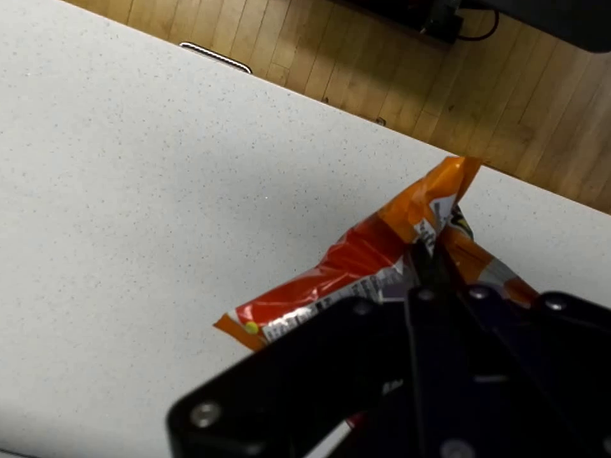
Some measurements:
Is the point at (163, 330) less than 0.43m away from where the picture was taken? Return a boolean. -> false
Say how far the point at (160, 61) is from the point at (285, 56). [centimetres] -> About 87.5cm, straight-line.
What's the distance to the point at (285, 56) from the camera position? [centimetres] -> I'd estimate 135.5cm.
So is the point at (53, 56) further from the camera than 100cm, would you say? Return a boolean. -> false
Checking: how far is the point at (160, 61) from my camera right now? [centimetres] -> The camera is 54.4cm from the point at (160, 61).
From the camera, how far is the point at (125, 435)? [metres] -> Estimated at 0.705m.
